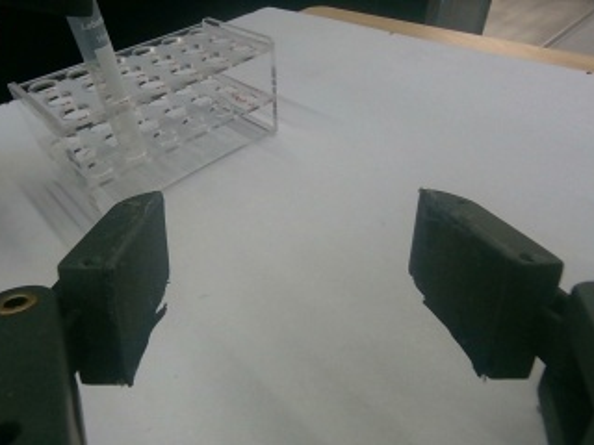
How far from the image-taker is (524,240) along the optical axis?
81 millimetres

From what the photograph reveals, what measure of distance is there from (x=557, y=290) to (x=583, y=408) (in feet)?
0.065

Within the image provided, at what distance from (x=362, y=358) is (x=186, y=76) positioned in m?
0.192

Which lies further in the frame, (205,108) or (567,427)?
(205,108)

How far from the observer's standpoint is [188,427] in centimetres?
16.0

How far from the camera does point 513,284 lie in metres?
0.075

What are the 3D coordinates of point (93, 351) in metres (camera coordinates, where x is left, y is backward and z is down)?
(0.037, -0.070, 0.024)

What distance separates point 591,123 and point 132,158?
33.1cm

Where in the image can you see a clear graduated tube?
[104, 75]

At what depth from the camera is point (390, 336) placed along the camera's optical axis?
7.48 inches

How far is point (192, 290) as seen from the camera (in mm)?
210

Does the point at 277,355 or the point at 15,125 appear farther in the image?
the point at 15,125

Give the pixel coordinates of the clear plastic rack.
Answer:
(154, 99)

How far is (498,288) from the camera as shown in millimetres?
77

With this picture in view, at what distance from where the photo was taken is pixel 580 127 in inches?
12.51

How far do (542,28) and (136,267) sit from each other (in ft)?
9.653

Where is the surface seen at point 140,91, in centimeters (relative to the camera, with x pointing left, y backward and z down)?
(9.3, -23.0, -7.7)

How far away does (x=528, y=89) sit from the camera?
36.2 centimetres

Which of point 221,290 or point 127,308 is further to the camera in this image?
point 221,290
